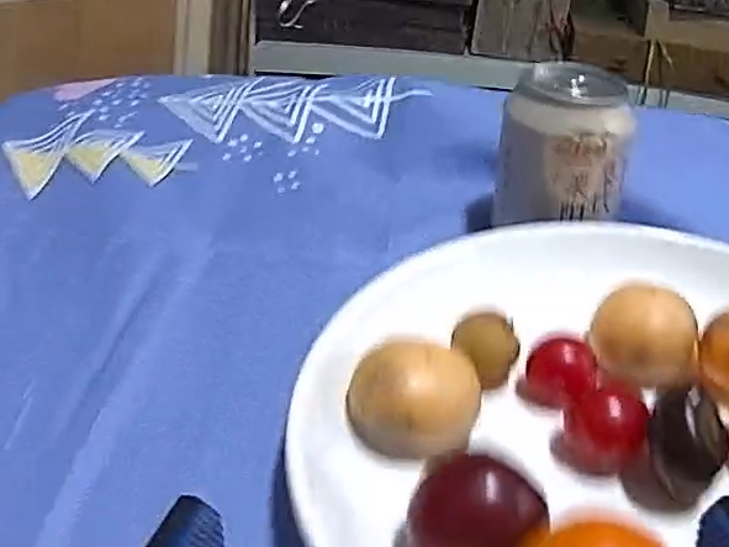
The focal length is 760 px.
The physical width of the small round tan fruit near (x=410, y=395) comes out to 1.7 in.
